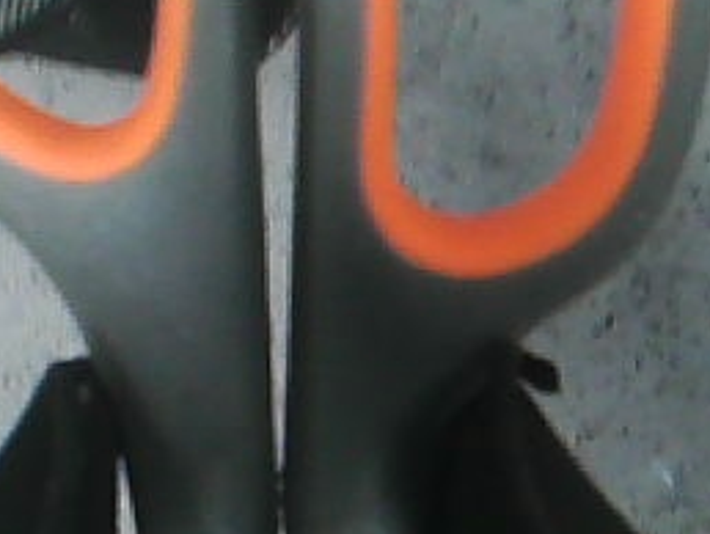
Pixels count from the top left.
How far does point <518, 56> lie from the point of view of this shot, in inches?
13.1 inches

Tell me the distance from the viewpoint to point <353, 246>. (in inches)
4.5 inches

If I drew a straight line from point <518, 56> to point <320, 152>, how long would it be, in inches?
9.1 inches

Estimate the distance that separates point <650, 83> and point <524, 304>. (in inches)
0.8 inches

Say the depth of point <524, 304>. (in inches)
4.6 inches

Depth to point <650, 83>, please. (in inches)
4.4 inches

